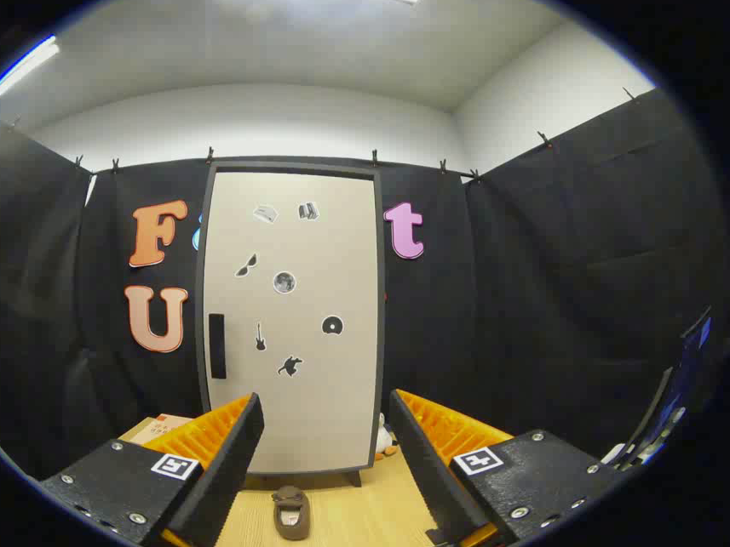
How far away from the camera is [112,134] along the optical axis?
3.333ft

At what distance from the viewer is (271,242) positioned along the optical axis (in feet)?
1.636

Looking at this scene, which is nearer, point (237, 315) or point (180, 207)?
point (237, 315)

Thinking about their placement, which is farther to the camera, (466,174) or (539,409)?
(466,174)

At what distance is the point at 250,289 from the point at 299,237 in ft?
0.476

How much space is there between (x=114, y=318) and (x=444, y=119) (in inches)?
103.95

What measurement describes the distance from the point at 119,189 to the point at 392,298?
1417 millimetres

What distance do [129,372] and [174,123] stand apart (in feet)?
5.475

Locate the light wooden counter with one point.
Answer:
(357, 516)

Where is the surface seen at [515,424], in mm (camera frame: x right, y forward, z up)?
(686, 904, -721)

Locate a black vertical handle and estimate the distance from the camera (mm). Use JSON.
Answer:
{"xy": [217, 345], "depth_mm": 431}

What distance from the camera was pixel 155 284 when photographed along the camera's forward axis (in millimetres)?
878

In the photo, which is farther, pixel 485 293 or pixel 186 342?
pixel 485 293

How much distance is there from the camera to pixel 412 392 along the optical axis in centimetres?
113.1

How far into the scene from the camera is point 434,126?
73.19 inches

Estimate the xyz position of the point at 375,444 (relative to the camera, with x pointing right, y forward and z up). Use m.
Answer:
(0.040, 0.515, -0.436)

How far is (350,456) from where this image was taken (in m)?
0.495

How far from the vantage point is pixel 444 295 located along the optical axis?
1.232 metres

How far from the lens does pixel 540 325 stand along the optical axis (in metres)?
0.957

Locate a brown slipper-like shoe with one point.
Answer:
(290,512)
